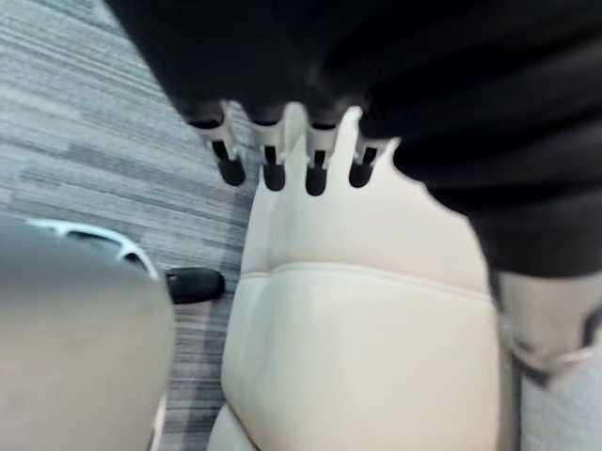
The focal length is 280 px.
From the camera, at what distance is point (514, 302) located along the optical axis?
0.396 feet

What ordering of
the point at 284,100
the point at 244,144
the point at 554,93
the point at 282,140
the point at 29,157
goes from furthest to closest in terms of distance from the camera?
the point at 244,144 → the point at 29,157 → the point at 282,140 → the point at 284,100 → the point at 554,93

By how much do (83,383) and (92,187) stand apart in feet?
1.48

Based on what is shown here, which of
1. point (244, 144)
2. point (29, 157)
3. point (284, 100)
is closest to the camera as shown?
point (284, 100)

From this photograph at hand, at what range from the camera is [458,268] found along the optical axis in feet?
0.95

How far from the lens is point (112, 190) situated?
0.50 m

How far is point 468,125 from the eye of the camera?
70mm

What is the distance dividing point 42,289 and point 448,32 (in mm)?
199

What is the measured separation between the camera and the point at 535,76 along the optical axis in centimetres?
5.7

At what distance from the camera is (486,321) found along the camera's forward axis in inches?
11.69

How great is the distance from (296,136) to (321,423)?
308mm

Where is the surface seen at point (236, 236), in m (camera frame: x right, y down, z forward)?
(-0.147, 0.003, 0.578)

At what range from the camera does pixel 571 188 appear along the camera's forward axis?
7.2 cm

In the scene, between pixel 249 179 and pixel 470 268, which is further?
pixel 249 179

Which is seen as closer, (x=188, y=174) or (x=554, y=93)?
(x=554, y=93)

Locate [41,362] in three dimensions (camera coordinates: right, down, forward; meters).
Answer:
(-0.126, 0.060, 0.132)

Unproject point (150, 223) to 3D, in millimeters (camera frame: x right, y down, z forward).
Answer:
(-286, -22, 514)

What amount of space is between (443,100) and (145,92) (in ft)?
2.06

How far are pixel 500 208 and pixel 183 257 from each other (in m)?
0.54

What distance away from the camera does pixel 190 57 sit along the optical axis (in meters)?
0.06

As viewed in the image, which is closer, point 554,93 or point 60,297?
point 554,93

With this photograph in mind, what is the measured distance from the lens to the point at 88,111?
49.5 centimetres

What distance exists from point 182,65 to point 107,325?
0.527ft
